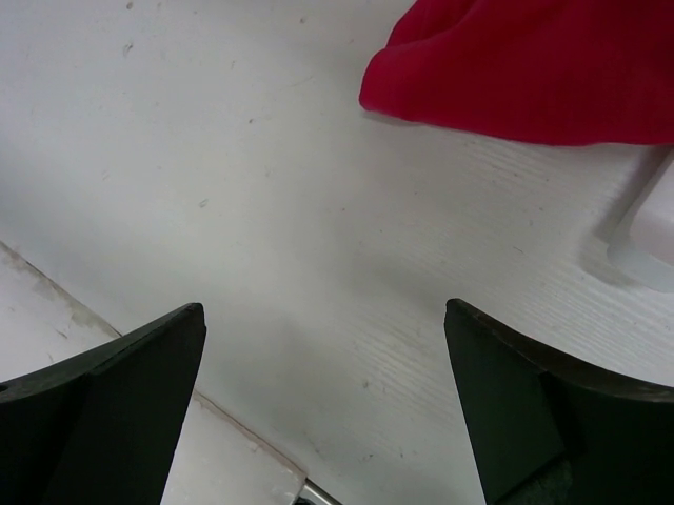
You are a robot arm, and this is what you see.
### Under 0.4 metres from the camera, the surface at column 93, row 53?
Yep.

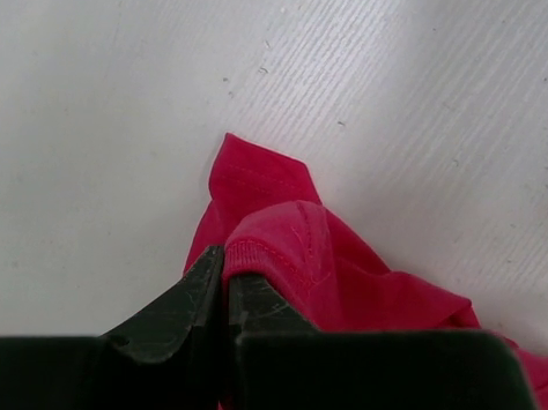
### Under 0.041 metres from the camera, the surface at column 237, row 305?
Nope.

